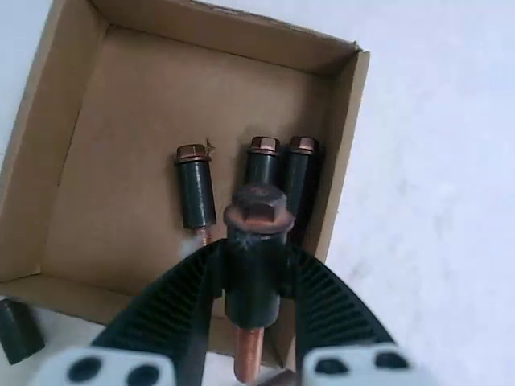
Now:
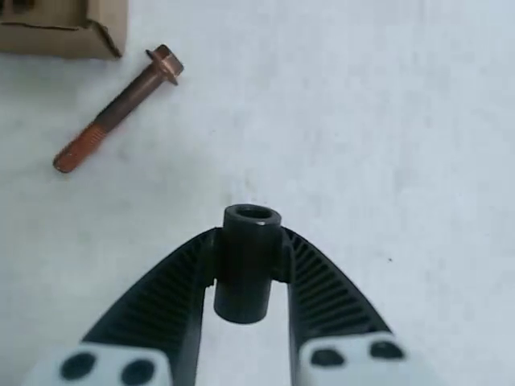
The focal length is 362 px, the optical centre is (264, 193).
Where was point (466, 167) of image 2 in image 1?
out of view
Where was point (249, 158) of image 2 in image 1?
out of view
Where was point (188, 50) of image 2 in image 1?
hidden
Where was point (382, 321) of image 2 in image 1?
on the gripper
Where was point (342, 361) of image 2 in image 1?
on the gripper
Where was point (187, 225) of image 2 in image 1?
out of view
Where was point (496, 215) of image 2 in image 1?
out of view
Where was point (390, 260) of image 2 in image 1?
out of view
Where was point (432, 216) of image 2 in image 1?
out of view
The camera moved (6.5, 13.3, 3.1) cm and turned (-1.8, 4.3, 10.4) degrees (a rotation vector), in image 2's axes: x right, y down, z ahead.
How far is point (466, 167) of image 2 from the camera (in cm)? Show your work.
Match in image 1: out of view, so can't triangulate
Estimated depth ≈ 18.9 cm
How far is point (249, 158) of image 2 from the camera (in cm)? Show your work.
Match in image 1: out of view, so can't triangulate
Estimated depth ≈ 18.4 cm
